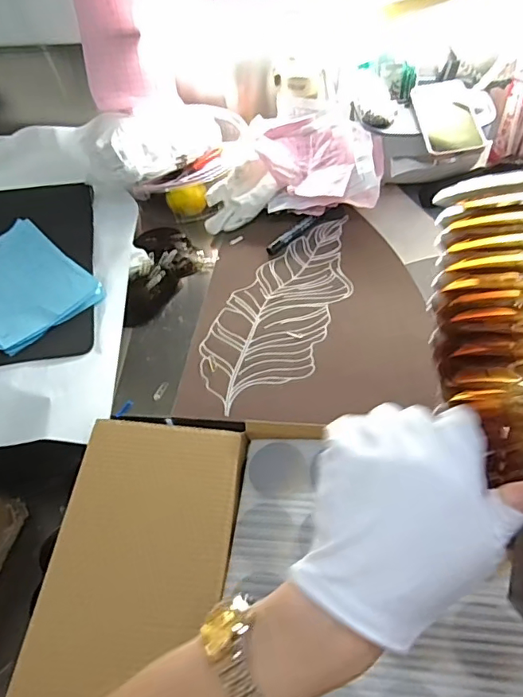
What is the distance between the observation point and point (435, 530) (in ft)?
0.770

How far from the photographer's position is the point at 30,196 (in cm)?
84.5

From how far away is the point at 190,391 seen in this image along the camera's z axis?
63.5 cm

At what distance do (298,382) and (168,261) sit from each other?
0.289m

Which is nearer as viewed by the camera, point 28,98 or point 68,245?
point 68,245

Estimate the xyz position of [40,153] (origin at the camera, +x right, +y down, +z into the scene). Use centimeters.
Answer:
(-37.4, -33.0, 91.1)

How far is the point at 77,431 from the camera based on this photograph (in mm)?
603

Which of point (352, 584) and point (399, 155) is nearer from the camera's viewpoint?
point (352, 584)

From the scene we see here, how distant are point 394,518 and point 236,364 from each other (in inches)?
16.70

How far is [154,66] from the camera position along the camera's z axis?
850mm

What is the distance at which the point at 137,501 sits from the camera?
54.3 centimetres

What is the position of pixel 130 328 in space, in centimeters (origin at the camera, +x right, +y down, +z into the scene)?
(-17.6, -2.6, 70.6)

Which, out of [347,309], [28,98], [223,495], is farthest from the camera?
[28,98]

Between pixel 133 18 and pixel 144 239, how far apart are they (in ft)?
1.088

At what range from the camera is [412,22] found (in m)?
0.796

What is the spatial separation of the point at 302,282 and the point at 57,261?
1.129ft

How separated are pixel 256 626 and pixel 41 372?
489 mm

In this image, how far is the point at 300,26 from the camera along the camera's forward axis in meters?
0.815

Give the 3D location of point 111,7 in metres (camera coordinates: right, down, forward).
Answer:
(-0.229, -0.526, 0.829)

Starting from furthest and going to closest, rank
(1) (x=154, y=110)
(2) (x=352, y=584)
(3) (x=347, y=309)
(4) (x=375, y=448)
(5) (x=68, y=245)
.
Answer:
(1) (x=154, y=110), (5) (x=68, y=245), (3) (x=347, y=309), (4) (x=375, y=448), (2) (x=352, y=584)

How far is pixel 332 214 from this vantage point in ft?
2.649

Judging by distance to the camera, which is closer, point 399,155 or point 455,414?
point 455,414

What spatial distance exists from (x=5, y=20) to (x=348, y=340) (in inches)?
30.84
